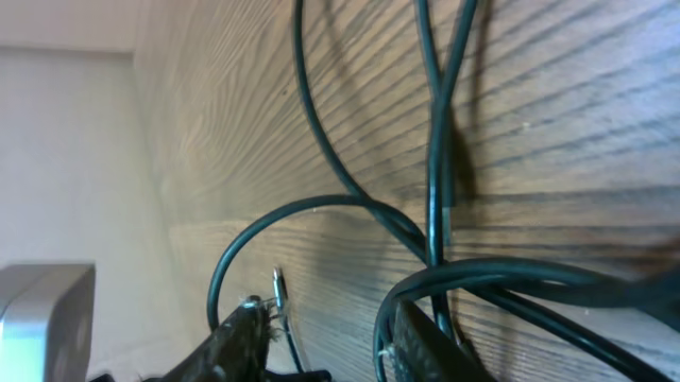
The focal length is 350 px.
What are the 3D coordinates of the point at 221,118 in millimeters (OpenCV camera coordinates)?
(-110, -68, 326)

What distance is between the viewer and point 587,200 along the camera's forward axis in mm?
93

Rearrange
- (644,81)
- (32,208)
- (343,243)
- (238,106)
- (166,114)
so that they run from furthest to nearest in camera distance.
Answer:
(32,208)
(166,114)
(238,106)
(343,243)
(644,81)

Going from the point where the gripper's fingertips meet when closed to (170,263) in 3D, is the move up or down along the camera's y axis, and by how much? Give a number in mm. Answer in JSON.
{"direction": "down", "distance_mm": 135}

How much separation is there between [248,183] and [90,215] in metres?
0.631

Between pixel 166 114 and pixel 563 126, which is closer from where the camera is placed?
pixel 563 126

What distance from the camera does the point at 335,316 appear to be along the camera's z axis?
21.5cm

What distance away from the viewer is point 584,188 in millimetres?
93

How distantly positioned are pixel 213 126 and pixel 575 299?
338 mm

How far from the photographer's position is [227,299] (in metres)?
0.418

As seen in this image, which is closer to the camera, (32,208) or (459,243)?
(459,243)

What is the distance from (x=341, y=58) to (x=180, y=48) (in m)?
0.327

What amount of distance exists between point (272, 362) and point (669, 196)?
0.325 metres

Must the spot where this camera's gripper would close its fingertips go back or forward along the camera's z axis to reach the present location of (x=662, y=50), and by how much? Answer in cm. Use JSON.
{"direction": "back", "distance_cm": 1.8}

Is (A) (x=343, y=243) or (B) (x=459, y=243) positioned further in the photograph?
(A) (x=343, y=243)

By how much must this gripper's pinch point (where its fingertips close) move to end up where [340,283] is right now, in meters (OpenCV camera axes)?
(0.002, 0.021, 0.109)

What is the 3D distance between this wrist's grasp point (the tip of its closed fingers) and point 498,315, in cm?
6.4

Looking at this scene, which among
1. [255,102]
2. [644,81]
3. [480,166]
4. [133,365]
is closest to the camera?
[644,81]

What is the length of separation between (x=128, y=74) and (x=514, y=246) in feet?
2.908

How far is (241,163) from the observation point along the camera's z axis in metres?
0.304

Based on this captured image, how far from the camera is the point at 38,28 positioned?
608 millimetres

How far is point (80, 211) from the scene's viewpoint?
2.380ft

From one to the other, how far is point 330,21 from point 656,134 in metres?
0.138

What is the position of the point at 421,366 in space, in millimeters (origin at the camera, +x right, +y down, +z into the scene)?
(17, 35, 68)

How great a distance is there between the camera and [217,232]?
0.410 m

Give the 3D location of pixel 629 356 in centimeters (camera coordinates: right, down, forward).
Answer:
(7.6, 4.3, 8.9)

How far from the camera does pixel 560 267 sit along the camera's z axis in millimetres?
90
